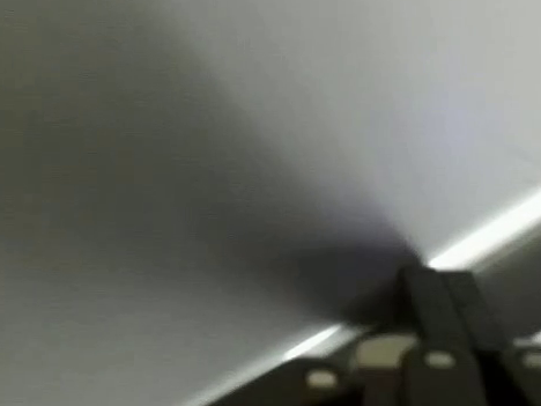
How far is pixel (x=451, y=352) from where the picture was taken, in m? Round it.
0.13
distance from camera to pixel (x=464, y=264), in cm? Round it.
18
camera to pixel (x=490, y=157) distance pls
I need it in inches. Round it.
7
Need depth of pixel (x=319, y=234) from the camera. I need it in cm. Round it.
17
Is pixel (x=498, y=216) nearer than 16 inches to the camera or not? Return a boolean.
True
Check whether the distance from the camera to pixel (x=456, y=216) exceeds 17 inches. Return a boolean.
False
